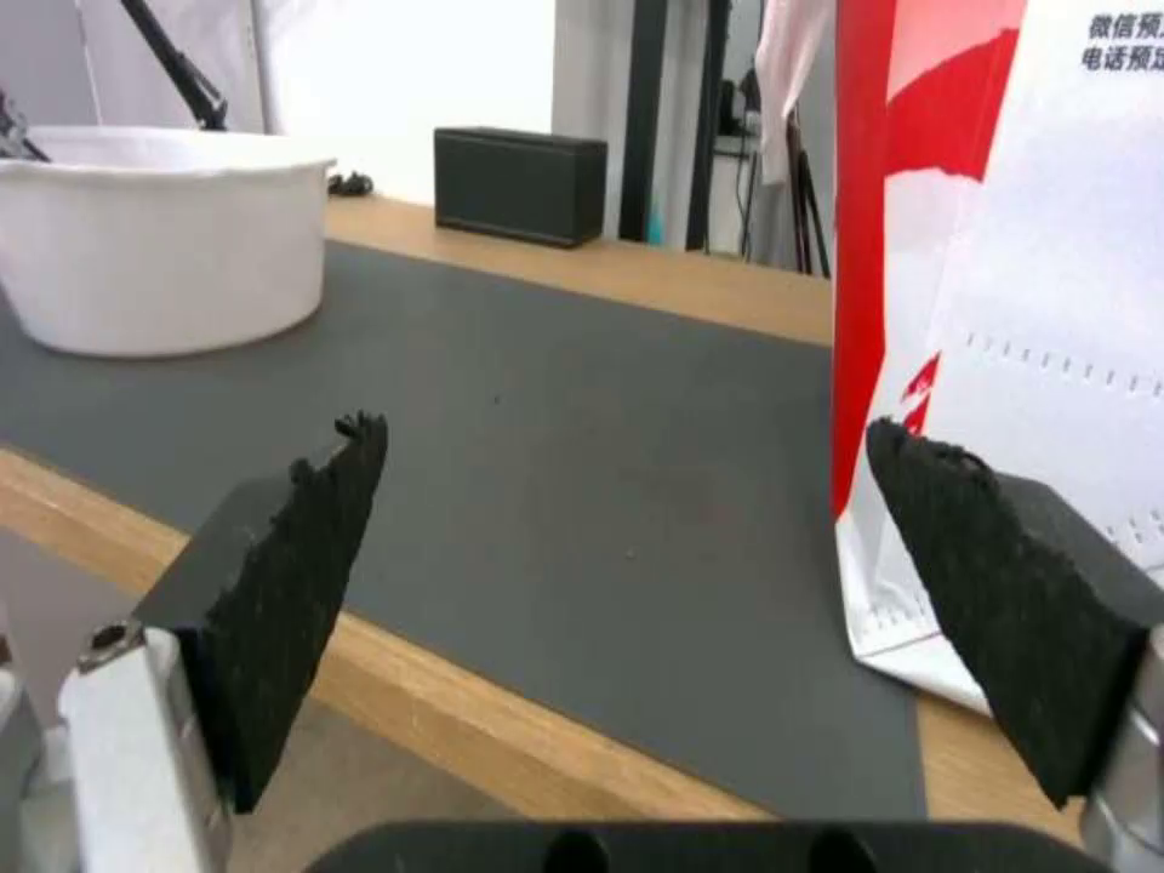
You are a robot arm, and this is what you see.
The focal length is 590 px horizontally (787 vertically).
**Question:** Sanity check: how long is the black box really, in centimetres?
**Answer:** I'd put the black box at 22.4 cm.

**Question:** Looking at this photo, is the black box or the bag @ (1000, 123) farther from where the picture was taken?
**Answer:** The black box is the more distant one.

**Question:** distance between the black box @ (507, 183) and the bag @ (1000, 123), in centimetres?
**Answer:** Somewhere around 63.5 cm.

